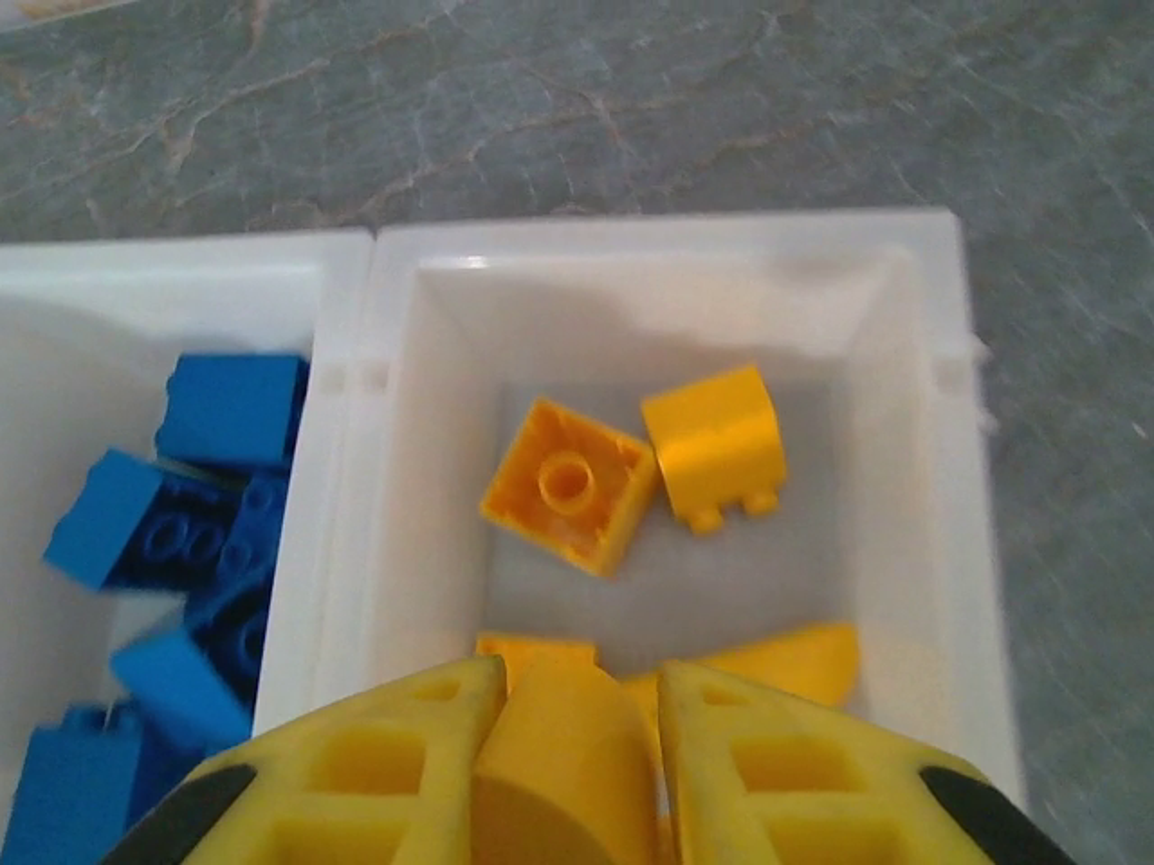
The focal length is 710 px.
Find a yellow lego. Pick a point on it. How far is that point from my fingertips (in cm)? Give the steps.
Where the fingertips would meet: at (587, 691), depth ~ 9.3 cm
Yellow lego: at (714, 433), depth ~ 17.5 cm
Ahead = object depth - fingertip depth = 17.5 - 9.3 = 8.2 cm
Right of the fingertips ~ 3.2 cm
Down from the fingertips ~ -3.3 cm
Distance = sqrt(ahead**2 + right**2 + down**2) = sqrt(8.2**2 + 3.2**2 + (-3.3)**2) = 9.4 cm
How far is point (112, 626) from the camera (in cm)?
21.7
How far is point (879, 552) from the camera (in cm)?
15.3
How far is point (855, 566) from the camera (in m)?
0.171
